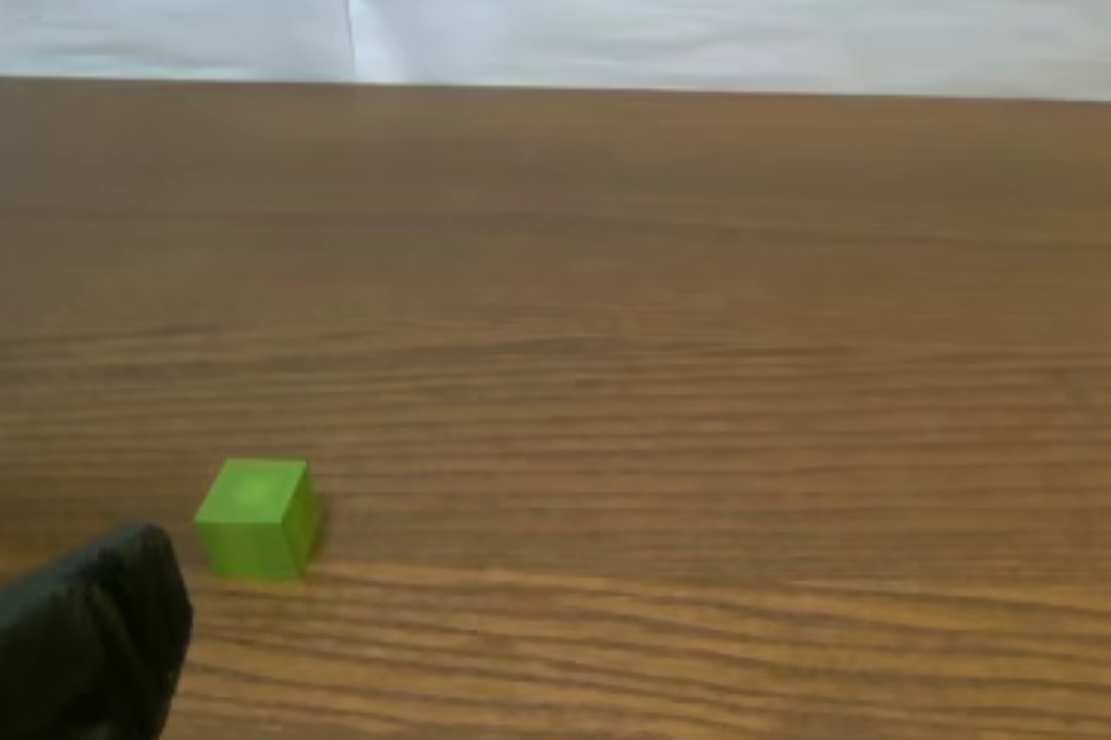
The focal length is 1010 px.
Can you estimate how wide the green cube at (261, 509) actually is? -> 36mm
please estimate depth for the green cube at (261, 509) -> 298mm
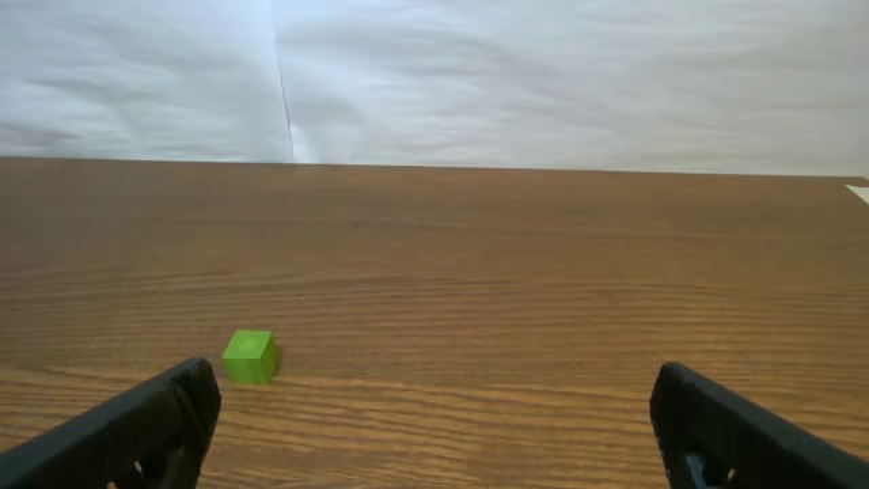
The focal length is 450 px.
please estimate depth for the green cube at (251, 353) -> 297mm
